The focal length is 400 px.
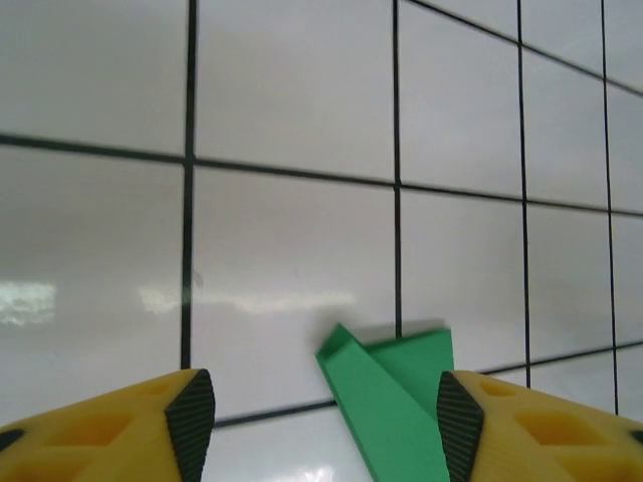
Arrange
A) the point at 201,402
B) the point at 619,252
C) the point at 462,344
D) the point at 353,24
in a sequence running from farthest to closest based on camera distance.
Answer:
the point at 619,252, the point at 462,344, the point at 353,24, the point at 201,402

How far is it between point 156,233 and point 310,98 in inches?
3.48

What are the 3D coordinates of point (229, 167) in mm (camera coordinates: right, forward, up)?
(-36, 158, 30)

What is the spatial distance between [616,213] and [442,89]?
187mm

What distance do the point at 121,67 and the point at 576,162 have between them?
0.283m

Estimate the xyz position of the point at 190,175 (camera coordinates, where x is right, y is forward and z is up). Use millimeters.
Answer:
(-49, 150, 26)

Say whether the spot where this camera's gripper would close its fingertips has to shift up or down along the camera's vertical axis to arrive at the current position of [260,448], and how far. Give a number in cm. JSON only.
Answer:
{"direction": "down", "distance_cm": 4.8}

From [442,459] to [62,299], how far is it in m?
0.186

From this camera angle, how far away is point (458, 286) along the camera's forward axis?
0.214 meters

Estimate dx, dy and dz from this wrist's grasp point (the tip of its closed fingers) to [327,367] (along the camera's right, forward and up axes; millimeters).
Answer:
(2, 76, -19)

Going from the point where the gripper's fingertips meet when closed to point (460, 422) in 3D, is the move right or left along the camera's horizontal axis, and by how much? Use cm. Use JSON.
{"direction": "right", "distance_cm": 2.7}

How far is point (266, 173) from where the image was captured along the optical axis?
0.541ft

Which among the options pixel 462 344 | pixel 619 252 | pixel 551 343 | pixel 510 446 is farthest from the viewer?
pixel 619 252

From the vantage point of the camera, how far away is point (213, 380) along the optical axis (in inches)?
5.94

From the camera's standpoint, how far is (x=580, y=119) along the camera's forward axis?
0.913 feet

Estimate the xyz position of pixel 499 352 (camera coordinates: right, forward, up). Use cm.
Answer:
(10.4, 22.8, -6.3)

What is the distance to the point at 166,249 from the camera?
14.5cm

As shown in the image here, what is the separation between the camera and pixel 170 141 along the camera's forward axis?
14.7cm

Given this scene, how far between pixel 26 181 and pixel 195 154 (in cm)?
5.5

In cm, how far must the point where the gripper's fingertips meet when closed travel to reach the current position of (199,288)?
7.5

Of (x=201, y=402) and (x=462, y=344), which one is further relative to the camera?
(x=462, y=344)

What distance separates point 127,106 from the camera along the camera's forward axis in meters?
0.141

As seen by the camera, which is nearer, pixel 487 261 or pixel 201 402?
pixel 201 402

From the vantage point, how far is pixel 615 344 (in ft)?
0.943

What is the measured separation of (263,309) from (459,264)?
0.113m

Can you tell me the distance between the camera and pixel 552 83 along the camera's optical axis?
26.4 centimetres

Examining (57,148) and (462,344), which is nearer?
(57,148)
